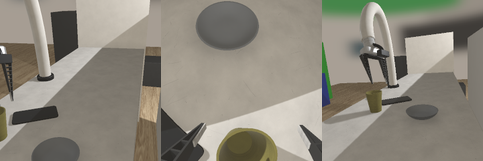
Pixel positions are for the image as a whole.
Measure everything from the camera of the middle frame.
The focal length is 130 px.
Estimate the distance between the camera and the cup at (246,156). I need it in m. -> 0.191 m or so.
Give me the depth of the spot at pixel (202,20). I need it in m. -> That's 0.235 m.
Which one's further back, the spot at pixel (188,109) or the bowl at (227,26)? -> My answer is the bowl at (227,26).
Which is nearest the camera out of the spot at pixel (282,152) and the spot at pixel (273,7)? -> I'd say the spot at pixel (282,152).
